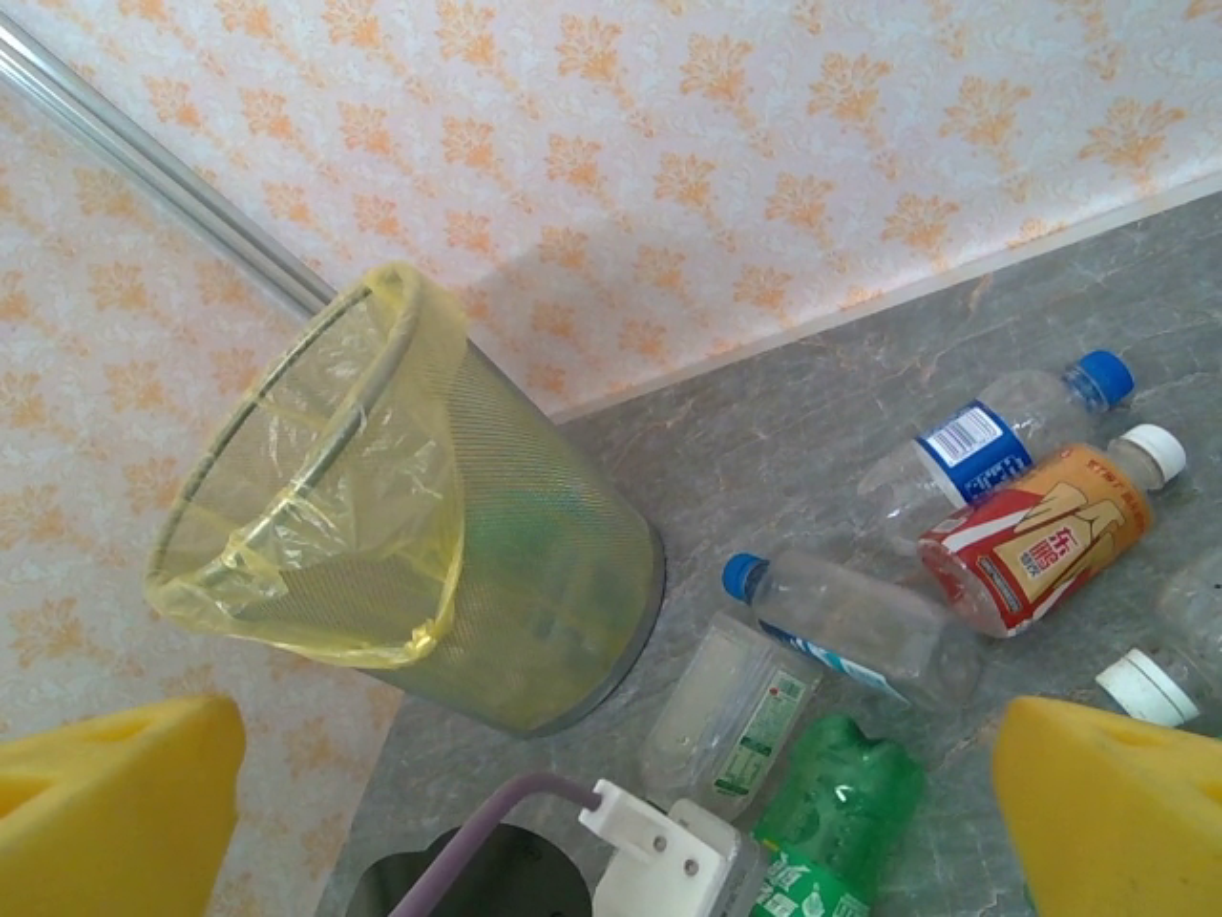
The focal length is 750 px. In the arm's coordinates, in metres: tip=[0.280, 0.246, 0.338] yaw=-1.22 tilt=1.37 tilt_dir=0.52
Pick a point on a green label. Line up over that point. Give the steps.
Green label: pixel (774, 715)
Going straight down, the gripper lands: below the picture
Offset right in the picture ≈ -0.118 m
Offset up in the picture ≈ 0.167 m
Picture right, in the arm's axes = (cos(yaw), sin(yaw)) = (cos(-1.22), sin(-1.22)) = (0.344, -0.939)
Picture up, in the arm's axes = (-sin(yaw), cos(yaw)) = (0.939, 0.344)
Move = offset right * picture right + offset up * picture up = -0.118 * (0.344, -0.939) + 0.167 * (0.939, 0.344) = (0.116, 0.168) m
Target = tip + move = (0.280, 0.246) + (0.116, 0.168) = (0.396, 0.414) m
Length of the move = sqrt(0.116^2 + 0.168^2) = 0.204 m
Already lined up (within 0.02 m)? 0.204 >= 0.02, so no
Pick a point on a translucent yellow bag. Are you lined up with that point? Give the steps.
Translucent yellow bag: pixel (325, 491)
Going straight down, the gripper lands: below the picture
Offset right in the picture ≈ -0.227 m
Offset up in the picture ≈ 0.228 m
Picture right, in the arm's axes = (cos(yaw), sin(yaw)) = (cos(-1.22), sin(-1.22)) = (0.344, -0.939)
Picture up, in the arm's axes = (-sin(yaw), cos(yaw)) = (0.939, 0.344)
Move = offset right * picture right + offset up * picture up = -0.227 * (0.344, -0.939) + 0.228 * (0.939, 0.344) = (0.136, 0.292) m
Target = tip + move = (0.280, 0.246) + (0.136, 0.292) = (0.416, 0.538) m
Length of the move = sqrt(0.136^2 + 0.292^2) = 0.322 m
Lined up (within 0.02 m)? 0.322 >= 0.02, so no
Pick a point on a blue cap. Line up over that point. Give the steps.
Blue cap: pixel (1104, 367)
Going straight down, the gripper lands: below the picture
Offset right in the picture ≈ 0.114 m
Offset up in the picture ≈ 0.289 m
Picture right, in the arm's axes = (cos(yaw), sin(yaw)) = (cos(-1.22), sin(-1.22)) = (0.344, -0.939)
Picture up, in the arm's axes = (-sin(yaw), cos(yaw)) = (0.939, 0.344)
Move = offset right * picture right + offset up * picture up = 0.114 * (0.344, -0.939) + 0.289 * (0.939, 0.344) = (0.311, -0.008) m
Target = tip + move = (0.280, 0.246) + (0.311, -0.008) = (0.591, 0.238) m
Length of the move = sqrt(0.311^2 + (-0.008)^2) = 0.311 m
Already lined up (within 0.02 m)? 0.311 >= 0.02, so no
